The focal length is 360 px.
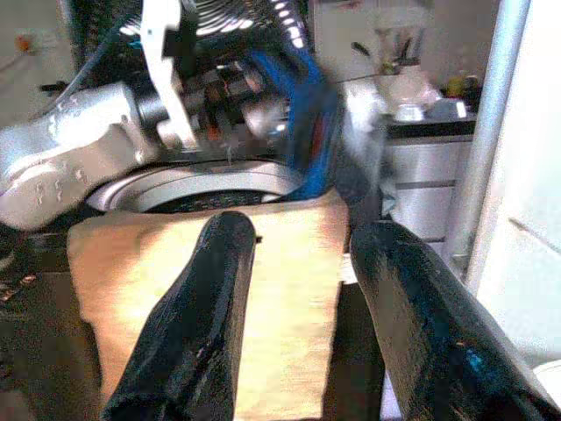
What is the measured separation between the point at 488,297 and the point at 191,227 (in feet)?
1.143

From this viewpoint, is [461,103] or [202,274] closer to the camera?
[202,274]

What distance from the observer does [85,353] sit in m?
0.498

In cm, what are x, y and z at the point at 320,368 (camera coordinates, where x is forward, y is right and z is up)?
(48.9, 6.3, -23.1)

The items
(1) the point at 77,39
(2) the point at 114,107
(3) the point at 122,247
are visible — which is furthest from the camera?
(1) the point at 77,39

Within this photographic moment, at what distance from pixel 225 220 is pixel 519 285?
1.157 ft

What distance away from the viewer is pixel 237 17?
2.130 ft

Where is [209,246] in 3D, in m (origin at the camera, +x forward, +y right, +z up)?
(0.082, -0.015, -0.010)

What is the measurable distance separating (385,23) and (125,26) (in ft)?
3.179

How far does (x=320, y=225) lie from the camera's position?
435 millimetres

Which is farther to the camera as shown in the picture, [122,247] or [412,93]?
[412,93]

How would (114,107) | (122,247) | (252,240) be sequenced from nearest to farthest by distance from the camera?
(252,240)
(114,107)
(122,247)

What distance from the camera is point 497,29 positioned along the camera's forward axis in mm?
328

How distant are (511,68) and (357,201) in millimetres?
208

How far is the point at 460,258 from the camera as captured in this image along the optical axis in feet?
1.338

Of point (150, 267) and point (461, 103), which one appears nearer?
point (150, 267)

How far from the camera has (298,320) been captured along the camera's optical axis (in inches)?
18.40

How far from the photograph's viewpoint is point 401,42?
1.283 meters

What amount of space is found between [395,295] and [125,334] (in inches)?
18.99

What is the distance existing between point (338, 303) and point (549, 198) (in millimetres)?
267

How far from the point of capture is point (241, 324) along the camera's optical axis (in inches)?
3.03

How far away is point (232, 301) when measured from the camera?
0.221ft

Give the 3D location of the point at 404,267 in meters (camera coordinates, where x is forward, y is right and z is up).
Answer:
(0.075, 0.027, -0.013)
